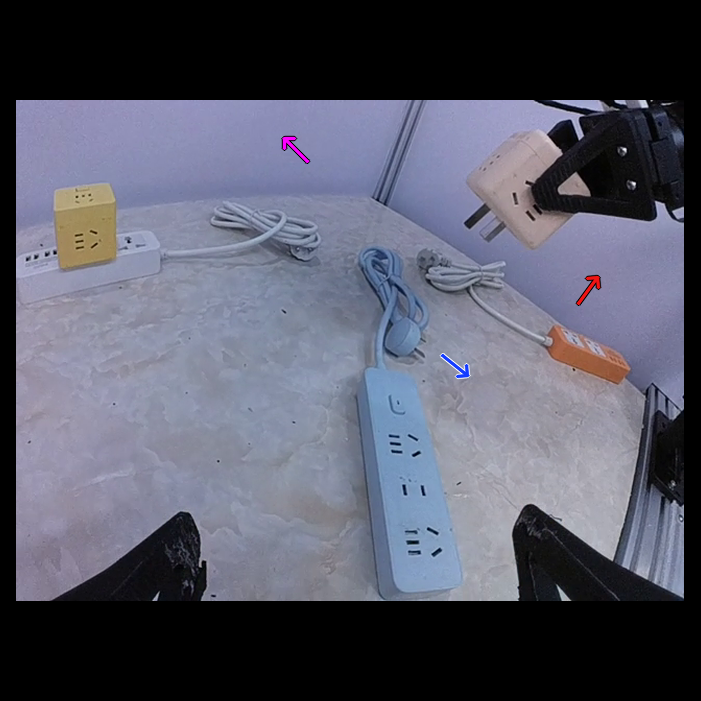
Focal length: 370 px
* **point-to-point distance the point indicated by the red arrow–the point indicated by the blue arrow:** 418 mm
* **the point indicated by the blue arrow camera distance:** 373 mm
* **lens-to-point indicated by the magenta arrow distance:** 582 mm
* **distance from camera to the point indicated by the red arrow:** 568 mm
